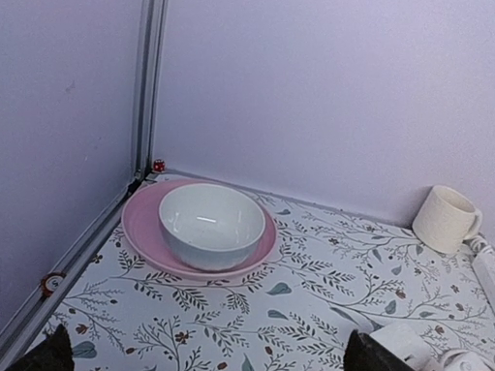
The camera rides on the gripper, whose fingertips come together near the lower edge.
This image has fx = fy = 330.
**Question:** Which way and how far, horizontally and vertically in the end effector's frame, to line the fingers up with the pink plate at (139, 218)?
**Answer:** Left: 90 mm and down: 125 mm.

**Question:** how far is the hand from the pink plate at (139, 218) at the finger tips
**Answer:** 333 mm.

